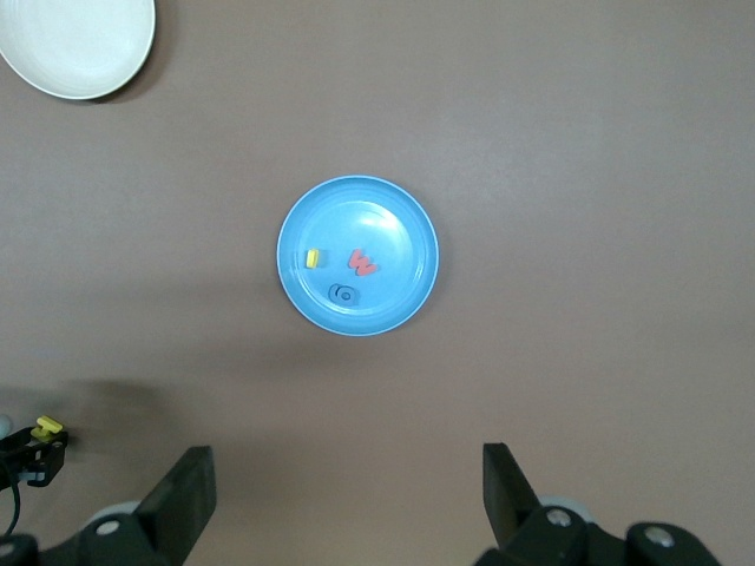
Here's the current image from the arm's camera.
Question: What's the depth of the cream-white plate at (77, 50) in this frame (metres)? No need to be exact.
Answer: Estimated at 0.55 metres.

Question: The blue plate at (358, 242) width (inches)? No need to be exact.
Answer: 8 inches or so.

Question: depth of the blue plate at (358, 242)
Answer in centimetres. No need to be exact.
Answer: Around 57 centimetres.

